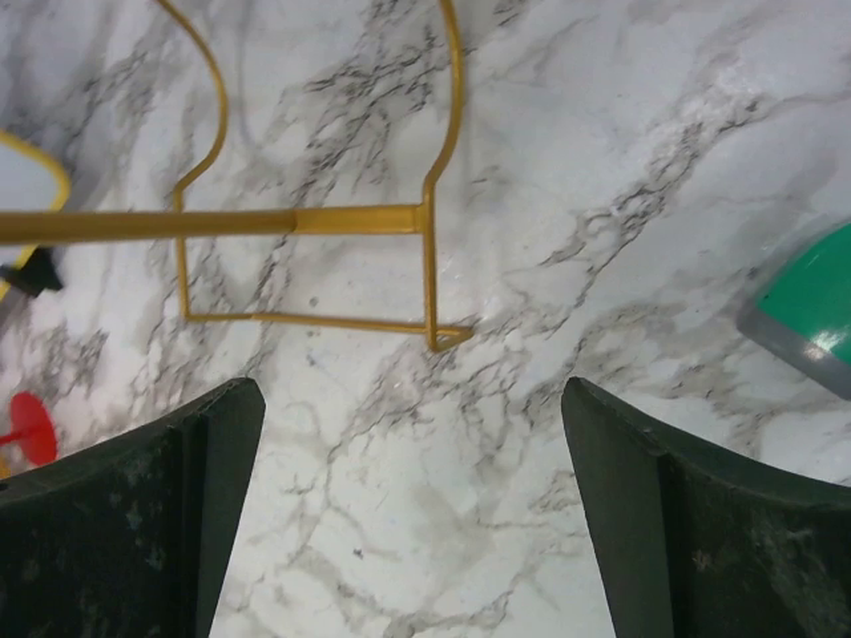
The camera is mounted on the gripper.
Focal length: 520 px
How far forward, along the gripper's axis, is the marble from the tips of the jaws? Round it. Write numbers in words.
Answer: eleven centimetres
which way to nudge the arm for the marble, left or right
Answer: right
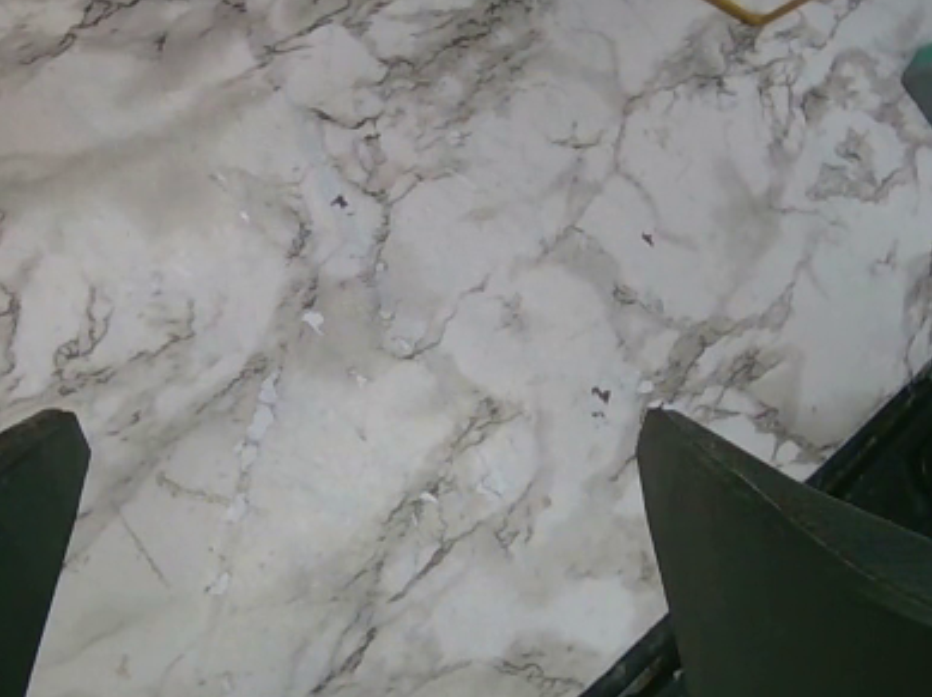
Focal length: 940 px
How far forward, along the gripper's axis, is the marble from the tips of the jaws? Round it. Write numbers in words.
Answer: eighteen centimetres
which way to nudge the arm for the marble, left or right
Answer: left
